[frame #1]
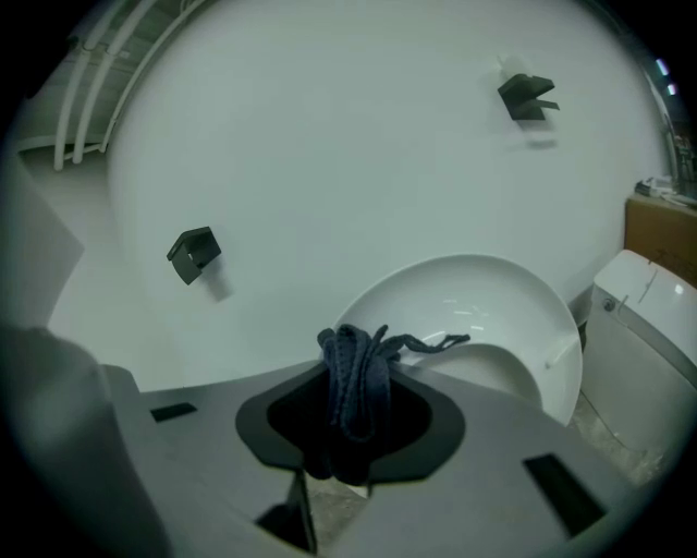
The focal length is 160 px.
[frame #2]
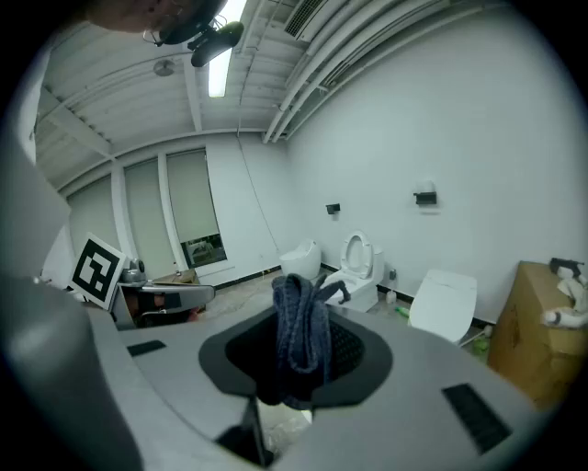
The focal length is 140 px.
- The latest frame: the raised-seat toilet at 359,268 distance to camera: 50.2 inches
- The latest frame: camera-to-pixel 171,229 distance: 73.2 inches
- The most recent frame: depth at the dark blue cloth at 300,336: 3.1 inches
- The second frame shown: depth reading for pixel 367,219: 58.1 inches
